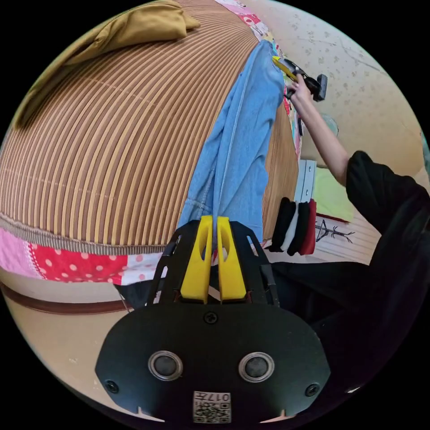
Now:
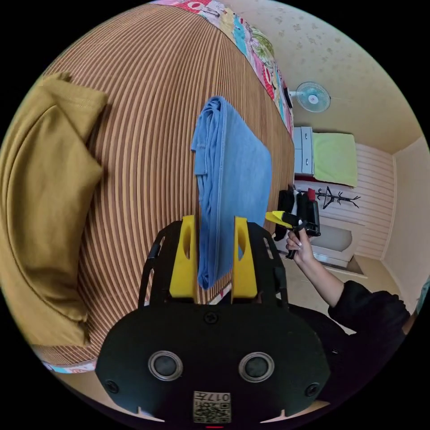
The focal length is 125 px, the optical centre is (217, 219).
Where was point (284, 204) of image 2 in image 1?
[284, 212]
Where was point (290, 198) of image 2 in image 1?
[291, 207]
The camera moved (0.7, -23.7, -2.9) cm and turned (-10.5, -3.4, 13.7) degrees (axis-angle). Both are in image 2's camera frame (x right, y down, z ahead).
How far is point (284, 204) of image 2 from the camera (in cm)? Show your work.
Match in image 1: (284, 212)
Lens distortion: too large to triangulate
Estimated depth ≈ 83.8 cm
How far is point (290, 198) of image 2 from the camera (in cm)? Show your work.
Match in image 1: (291, 207)
Lens distortion: too large to triangulate
Estimated depth ≈ 84.7 cm
